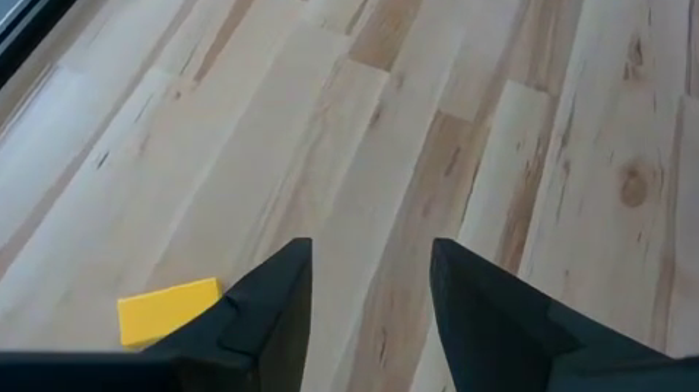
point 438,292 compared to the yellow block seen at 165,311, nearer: point 438,292
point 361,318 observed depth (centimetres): 30.6
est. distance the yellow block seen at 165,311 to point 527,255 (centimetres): 23.8
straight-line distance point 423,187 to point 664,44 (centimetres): 25.3
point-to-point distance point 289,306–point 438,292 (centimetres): 3.9
